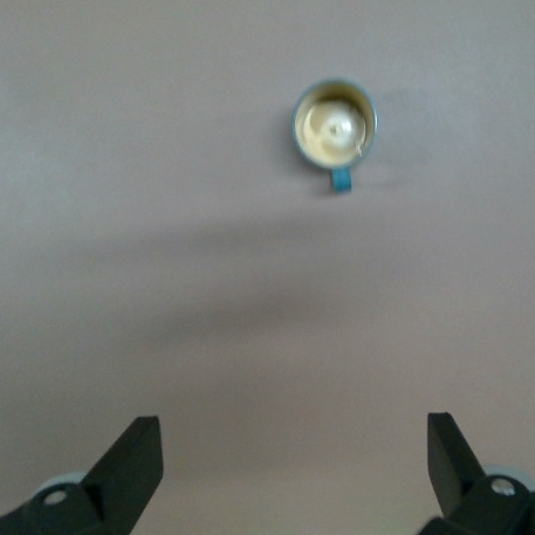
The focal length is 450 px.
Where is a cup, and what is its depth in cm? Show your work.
Location: (335, 118)
Edge pixels: (315, 165), (353, 84)
Size in the image = √((353 − 315)² + (165 − 84)²) = 89 px
Physical size ≈ 9.4 cm
Distance = focal length × physical size / size in the image = 450 × 9.4 / 89 = 47.5 cm
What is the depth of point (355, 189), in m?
0.532
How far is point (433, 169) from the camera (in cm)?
52.5
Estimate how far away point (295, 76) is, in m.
0.507
